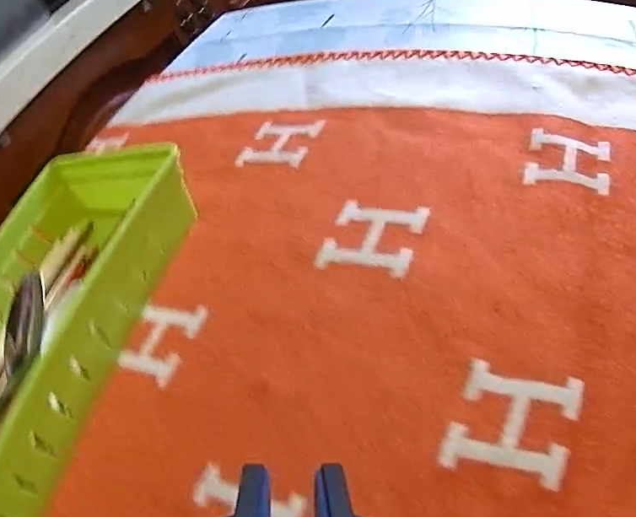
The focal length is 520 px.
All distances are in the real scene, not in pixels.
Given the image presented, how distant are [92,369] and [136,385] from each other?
0.02 metres

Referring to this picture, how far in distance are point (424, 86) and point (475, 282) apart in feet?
0.54

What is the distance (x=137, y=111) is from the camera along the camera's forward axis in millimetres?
428

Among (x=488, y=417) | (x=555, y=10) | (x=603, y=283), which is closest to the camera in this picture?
(x=488, y=417)

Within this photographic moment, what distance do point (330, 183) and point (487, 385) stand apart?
14.6 cm

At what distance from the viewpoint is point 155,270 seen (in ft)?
0.89

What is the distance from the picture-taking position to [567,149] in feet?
0.84

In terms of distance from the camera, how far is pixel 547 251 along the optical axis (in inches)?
8.64

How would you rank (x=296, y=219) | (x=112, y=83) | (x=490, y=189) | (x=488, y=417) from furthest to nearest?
1. (x=112, y=83)
2. (x=296, y=219)
3. (x=490, y=189)
4. (x=488, y=417)

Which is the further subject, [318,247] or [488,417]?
[318,247]

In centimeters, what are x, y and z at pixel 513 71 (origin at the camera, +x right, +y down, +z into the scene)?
(13.0, -13.0, 31.5)

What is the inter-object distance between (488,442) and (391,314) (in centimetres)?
7.1

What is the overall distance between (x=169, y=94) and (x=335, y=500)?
406 mm

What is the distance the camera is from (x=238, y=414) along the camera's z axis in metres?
0.21

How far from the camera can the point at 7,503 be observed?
17.7 cm

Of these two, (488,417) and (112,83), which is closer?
(488,417)

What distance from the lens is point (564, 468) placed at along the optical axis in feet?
0.52

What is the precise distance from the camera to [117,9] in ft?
1.56

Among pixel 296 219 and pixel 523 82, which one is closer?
pixel 296 219

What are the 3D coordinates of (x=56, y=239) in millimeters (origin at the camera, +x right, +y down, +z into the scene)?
(-178, -18, 322)

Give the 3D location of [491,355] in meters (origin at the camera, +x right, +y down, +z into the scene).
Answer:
(0.069, 0.037, 0.195)

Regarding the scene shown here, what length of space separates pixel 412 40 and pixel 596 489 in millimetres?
345

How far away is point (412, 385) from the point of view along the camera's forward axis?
19.7 centimetres
